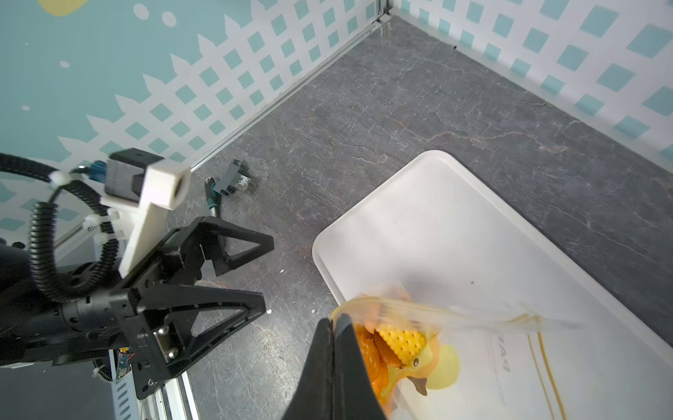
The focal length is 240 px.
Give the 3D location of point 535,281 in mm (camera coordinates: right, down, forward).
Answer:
(263, 94, 303)

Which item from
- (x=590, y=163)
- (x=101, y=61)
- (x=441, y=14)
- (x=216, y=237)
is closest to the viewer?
(x=216, y=237)

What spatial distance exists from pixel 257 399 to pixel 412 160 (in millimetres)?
416

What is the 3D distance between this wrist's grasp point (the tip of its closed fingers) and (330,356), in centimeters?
1.9

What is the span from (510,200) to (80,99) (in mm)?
710

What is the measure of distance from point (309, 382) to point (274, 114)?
52.8cm

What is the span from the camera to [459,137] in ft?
1.322

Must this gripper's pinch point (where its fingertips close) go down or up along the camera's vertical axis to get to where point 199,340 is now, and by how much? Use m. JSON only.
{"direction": "down", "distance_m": 0.049}

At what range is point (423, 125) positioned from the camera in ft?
1.402

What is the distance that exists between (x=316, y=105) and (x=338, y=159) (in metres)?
0.140

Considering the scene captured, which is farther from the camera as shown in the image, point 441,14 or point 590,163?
point 441,14

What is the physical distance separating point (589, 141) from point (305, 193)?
44.7cm

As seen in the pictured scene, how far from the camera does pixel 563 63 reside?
0.381 meters

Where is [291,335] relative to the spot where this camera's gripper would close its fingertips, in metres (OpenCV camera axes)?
(-0.059, 0.132, 0.255)

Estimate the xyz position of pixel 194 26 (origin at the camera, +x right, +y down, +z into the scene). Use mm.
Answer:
(-243, -295, 420)

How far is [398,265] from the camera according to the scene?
34.8 centimetres

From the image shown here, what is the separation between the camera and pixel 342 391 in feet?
0.207

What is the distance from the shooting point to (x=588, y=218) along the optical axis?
317mm

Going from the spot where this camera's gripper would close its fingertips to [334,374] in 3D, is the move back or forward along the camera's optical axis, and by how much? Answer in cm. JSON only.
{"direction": "back", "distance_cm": 2.3}

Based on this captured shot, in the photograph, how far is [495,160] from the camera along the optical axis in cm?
37.4

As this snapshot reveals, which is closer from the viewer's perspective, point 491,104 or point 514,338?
point 514,338

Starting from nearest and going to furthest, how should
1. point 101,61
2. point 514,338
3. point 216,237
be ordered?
1. point 216,237
2. point 514,338
3. point 101,61

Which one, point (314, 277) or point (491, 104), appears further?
point (491, 104)

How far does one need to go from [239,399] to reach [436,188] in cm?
41.4

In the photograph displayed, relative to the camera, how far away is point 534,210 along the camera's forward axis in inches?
13.19

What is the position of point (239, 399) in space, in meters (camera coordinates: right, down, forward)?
(-0.130, 0.261, 0.335)

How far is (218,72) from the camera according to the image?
0.494 metres
